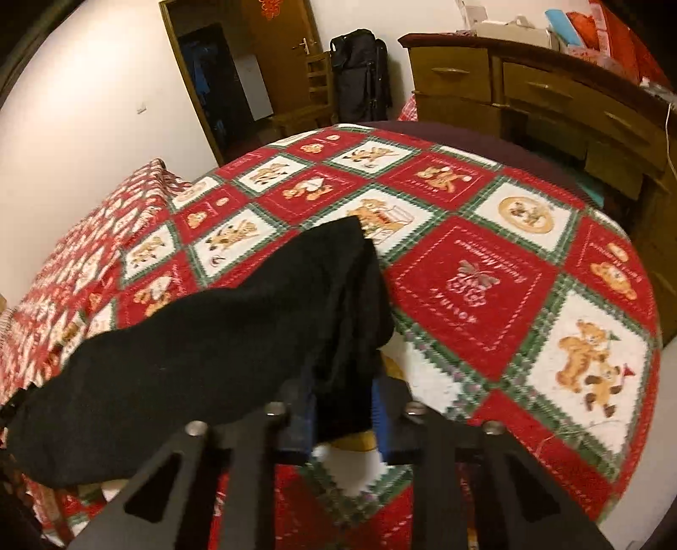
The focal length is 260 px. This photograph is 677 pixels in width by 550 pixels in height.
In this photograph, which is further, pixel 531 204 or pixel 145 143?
pixel 145 143

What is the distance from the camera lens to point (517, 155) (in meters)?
0.280

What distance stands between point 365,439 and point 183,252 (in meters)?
0.281

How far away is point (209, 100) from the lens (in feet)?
8.139

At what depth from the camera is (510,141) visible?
23.73 inches

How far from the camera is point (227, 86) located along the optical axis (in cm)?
263.9

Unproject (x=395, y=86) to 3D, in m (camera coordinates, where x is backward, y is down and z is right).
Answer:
(-1.235, -1.288, 0.339)

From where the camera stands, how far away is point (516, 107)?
1.621 feet

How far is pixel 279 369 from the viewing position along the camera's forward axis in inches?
5.14

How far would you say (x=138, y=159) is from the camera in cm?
153.3

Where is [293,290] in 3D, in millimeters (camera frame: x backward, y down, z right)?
(-159, 0, -30)

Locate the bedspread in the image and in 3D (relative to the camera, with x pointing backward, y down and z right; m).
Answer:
(478, 270), at (-0.169, -0.014, 0.098)

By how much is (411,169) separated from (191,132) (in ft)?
8.016

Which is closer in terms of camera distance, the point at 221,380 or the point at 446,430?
the point at 446,430

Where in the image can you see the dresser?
[507, 88]

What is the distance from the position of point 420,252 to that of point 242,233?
18.5 cm

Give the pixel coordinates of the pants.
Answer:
(237, 321)

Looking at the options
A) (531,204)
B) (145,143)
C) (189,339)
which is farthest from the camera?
(145,143)

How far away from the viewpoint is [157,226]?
0.337 metres

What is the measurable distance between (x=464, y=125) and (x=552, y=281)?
29.47 inches
